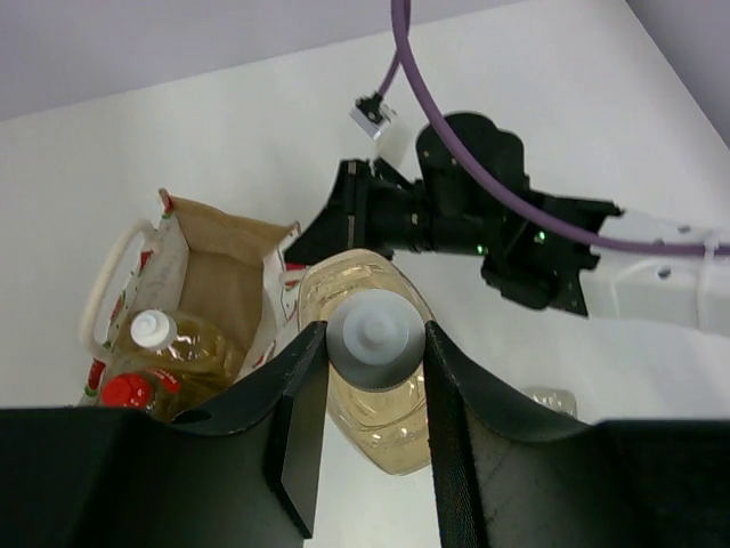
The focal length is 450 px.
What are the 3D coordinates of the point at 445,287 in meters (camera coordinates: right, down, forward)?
(0.097, 0.016, 0.580)

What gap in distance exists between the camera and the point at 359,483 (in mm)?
497

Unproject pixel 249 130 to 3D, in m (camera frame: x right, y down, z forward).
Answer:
(-0.175, -0.207, 0.639)

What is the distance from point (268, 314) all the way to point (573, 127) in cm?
54.3

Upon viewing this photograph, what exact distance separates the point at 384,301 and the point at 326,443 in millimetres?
419

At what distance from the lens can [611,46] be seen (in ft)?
2.466

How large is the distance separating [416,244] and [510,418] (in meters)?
0.311

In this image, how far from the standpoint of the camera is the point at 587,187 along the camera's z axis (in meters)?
0.649

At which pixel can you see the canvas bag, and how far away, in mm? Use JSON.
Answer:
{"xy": [218, 275], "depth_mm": 555}

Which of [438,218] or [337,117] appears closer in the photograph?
[438,218]

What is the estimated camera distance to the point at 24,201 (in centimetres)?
58.0

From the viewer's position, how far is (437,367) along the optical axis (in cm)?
10.8

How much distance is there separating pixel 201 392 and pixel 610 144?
66.7cm

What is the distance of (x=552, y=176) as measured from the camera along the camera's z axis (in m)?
0.651

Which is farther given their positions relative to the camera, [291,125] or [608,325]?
[291,125]

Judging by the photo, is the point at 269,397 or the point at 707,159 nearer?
the point at 269,397

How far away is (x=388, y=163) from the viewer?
0.401 meters

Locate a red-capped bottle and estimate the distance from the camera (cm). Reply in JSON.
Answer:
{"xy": [123, 392], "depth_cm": 32.7}

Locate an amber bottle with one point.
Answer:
(356, 280)

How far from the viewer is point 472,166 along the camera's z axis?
0.266 metres
